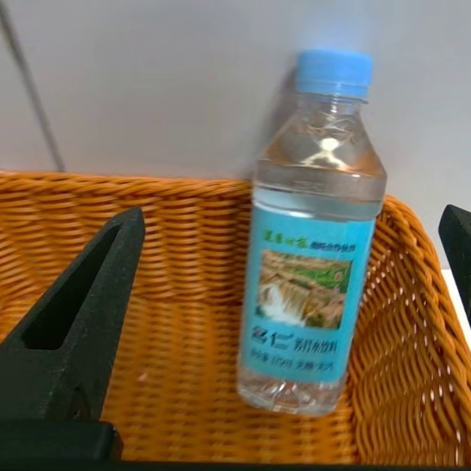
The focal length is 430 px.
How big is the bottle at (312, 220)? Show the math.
True size ≈ 17.1 cm
Endpoints: (281, 411), (341, 51)
Apparent size = √((341 - 281)² + (411 - 51)²) = 365 px
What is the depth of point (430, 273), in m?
0.220
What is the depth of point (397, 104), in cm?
22.0
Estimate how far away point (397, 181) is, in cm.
26.2
